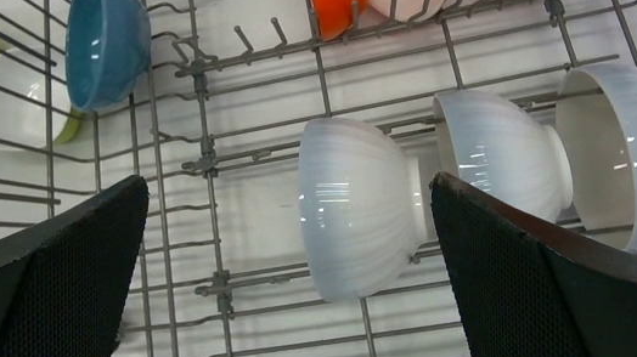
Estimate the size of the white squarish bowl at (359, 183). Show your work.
True size ≈ 10.2 cm
Edges: (351, 120), (370, 293)
Size in the image = √((370 − 351)² + (293 − 120)²) = 174 px
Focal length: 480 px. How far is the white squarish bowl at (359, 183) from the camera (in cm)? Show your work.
Depth = focal length × true size / size in the image = 480 × 10.2 / 174 = 28.1 cm
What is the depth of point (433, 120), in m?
0.357
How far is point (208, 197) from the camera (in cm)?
41.6
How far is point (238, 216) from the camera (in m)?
0.408
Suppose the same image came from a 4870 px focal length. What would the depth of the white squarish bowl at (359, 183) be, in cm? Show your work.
Depth = focal length × true size / size in the image = 4870 × 10.2 / 174 = 285.5 cm
